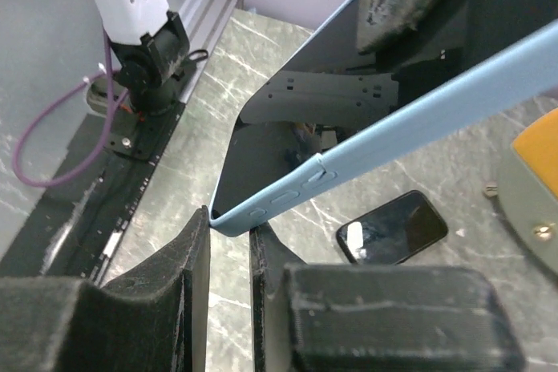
Operator: How much further along its pointing direction must the tool tip go to reach the level of the dark phone near 402,227?
Robot: 17.0 centimeters
Operator: Give the straight-line distance between the pale blue case near 537,63 and the tool tip.
Robot: 11.3 centimeters
Operator: Would a move to the left bring the gripper in line with the dark phone near 402,227? (yes/no)
Robot: no
